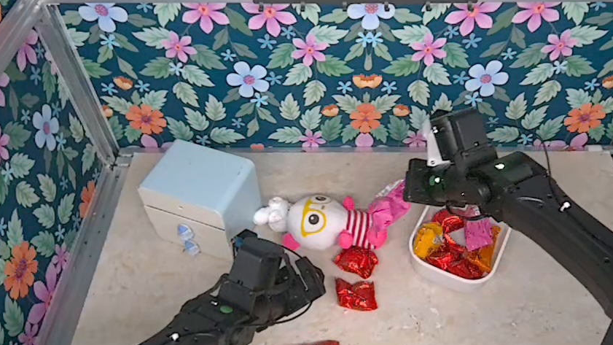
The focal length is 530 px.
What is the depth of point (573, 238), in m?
0.561
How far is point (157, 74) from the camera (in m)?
1.105
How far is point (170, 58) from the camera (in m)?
1.080
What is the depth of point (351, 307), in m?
0.964
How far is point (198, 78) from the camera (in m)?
1.113
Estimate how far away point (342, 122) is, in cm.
120.3
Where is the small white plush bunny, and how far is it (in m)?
(273, 214), 1.056 m
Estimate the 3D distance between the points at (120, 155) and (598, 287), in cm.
107.3
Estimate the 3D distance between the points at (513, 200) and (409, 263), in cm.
43.1
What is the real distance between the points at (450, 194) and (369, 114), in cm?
48.6
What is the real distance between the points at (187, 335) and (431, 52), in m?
0.751
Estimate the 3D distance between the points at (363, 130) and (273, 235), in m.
0.345
